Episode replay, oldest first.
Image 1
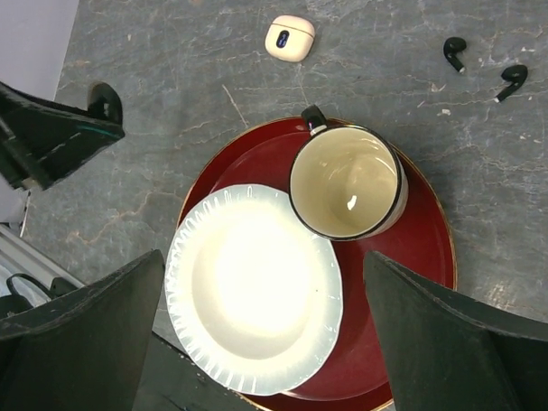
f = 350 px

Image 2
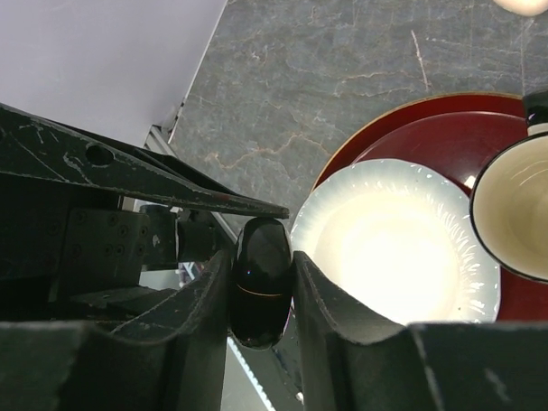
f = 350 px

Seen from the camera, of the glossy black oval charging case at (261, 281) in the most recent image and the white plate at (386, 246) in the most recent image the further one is the white plate.
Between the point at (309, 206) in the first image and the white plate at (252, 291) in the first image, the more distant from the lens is the white plate at (252, 291) in the first image.
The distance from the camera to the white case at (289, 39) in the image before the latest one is 14.7 inches.
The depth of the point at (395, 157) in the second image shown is 14.2 inches.
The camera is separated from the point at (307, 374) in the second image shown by 3.8 inches.
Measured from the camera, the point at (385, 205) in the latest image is 13.6 inches away.
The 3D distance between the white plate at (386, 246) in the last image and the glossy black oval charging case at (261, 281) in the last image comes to 10.0 inches.
